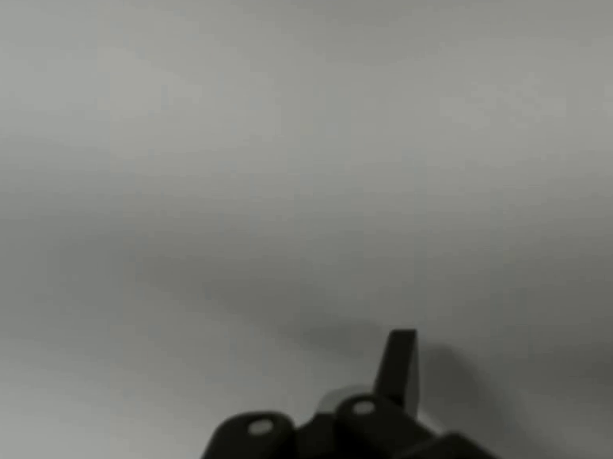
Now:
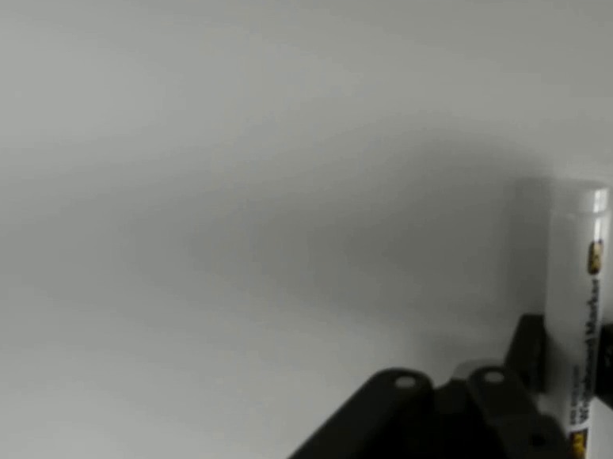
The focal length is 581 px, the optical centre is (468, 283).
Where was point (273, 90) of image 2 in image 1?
[136, 403]
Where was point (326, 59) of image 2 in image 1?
[189, 384]
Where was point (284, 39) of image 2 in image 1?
[154, 364]
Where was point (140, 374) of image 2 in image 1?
out of view
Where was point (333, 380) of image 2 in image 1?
out of view
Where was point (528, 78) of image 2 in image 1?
hidden
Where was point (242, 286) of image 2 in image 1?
out of view
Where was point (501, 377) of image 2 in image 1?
on the gripper
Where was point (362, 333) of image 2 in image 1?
out of view
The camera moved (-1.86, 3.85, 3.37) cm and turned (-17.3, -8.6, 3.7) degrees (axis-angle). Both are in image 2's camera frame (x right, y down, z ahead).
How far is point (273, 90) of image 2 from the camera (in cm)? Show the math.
Same point in image 1: (136, 403)
Lens distortion: small
Without the rotation = (136, 403) rotated by (17.3, 8.6, -3.7) degrees = (251, 240)
Parallax in y = 240 - 90 = 150 px
Pixels from centre = 240 - 283 = -43 px
Depth = (focal length · move down - pixels from centre · move ahead) / parallax = (581 · 3.85 - (-43) · 3.37) / 150 = (2236.85 - (-144.91)) / 150 = 2381.76 / 150 = 15.9 cm
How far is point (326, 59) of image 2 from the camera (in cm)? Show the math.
Same point in image 1: (189, 384)
Lens distortion: small
Without the rotation = (189, 384) rotated by (17.3, 8.6, -3.7) degrees = (293, 220)
Parallax in y = 220 - 59 = 161 px
Pixels from centre = 220 - 283 = -63 px
Depth = (focal length · move down - pixels from centre · move ahead) / parallax = (581 · 3.85 - (-63) · 3.37) / 161 = (2236.85 - (-212.31)) / 161 = 2449.16 / 161 = 15.2 cm
